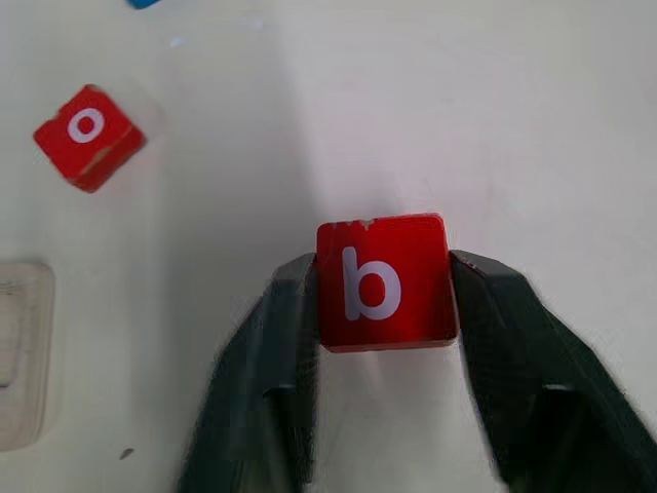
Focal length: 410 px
(1) How far is the surface at [430, 343] from me, looking through this camera?
Solution: 0.097 metres
(2) How far from the camera would you say the surface at [63, 210] is?
Solution: 0.146 metres
(3) For the log: distance between the surface at [430, 343] and the surface at [295, 130]?
Solution: 0.090 metres
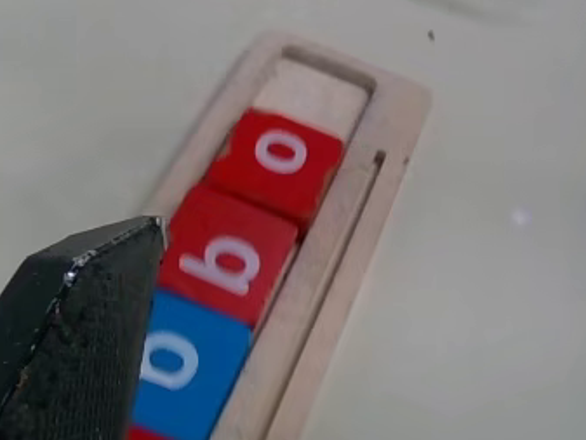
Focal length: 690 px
(4) How far is the surface at [465, 49] from me, looking through this camera?
Solution: 0.234 metres
(5) How far from the camera would you say the surface at [213, 360] is?
Solution: 0.164 metres
(6) For the log: distance between the surface at [213, 360] and the surface at [447, 127]?
Solution: 0.106 metres
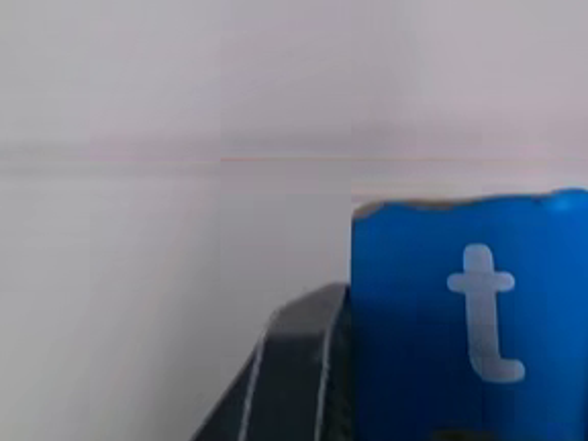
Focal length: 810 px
(7) How far is the surface at [450, 333] from me, looking through this camera?
Solution: 0.091 metres
(8) How far from the camera would you say the surface at [535, 417] is?
Solution: 0.084 metres
(9) For the log: distance between the surface at [478, 262] and the surface at [535, 417]?
Solution: 0.019 metres
